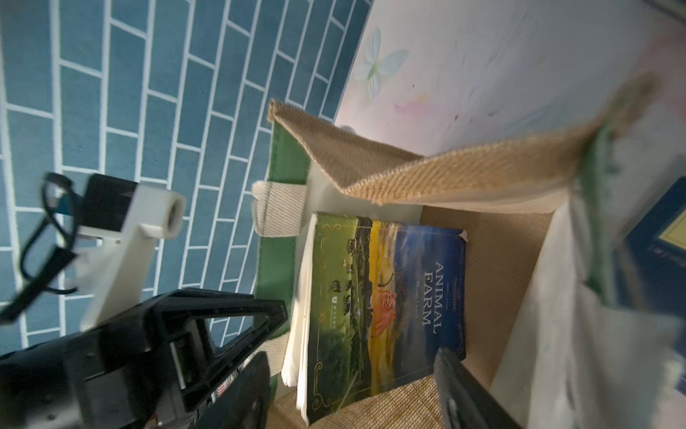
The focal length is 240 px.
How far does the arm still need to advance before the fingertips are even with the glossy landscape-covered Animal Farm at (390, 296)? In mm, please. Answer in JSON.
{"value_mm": 99}
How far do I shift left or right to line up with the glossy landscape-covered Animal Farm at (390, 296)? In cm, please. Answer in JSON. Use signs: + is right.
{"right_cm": 3.9}
